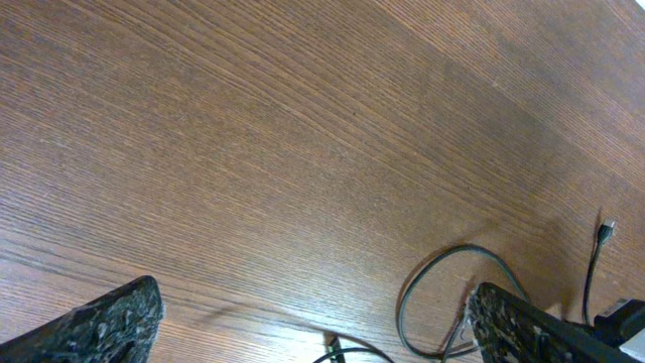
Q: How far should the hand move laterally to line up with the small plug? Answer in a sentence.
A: The left/right displacement of the small plug relative to the tool tip is 309 millimetres right.
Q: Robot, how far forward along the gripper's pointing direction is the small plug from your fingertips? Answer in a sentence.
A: Along where the gripper points, the separation between its tips and the small plug is 223 millimetres.
